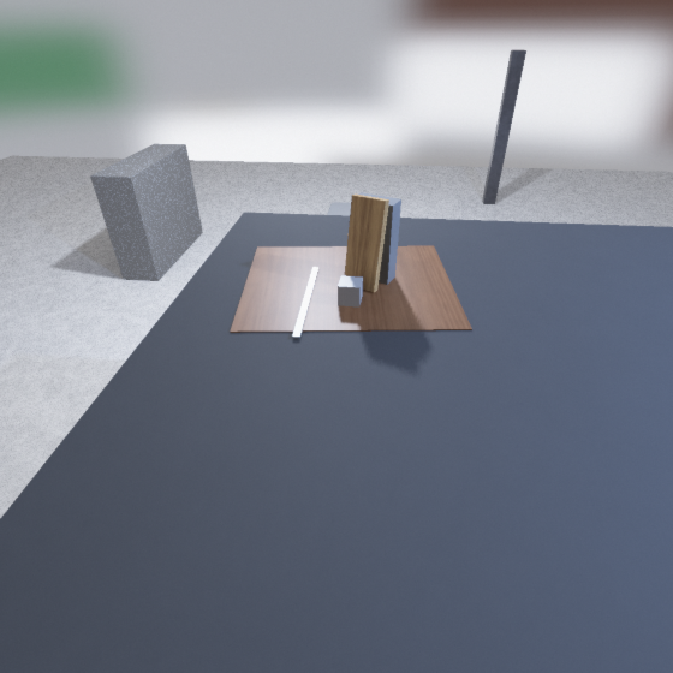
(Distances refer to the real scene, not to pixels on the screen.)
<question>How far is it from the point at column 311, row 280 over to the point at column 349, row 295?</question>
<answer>9.8 centimeters</answer>
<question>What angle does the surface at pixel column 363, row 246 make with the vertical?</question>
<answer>10 deg</answer>
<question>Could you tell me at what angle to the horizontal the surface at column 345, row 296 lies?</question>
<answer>90 deg</answer>
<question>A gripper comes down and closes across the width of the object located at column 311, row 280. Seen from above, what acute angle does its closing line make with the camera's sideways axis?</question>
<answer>5 deg</answer>
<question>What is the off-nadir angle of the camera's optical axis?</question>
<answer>54 deg</answer>
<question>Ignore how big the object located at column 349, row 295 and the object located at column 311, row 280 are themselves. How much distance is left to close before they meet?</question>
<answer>4.4 centimeters</answer>
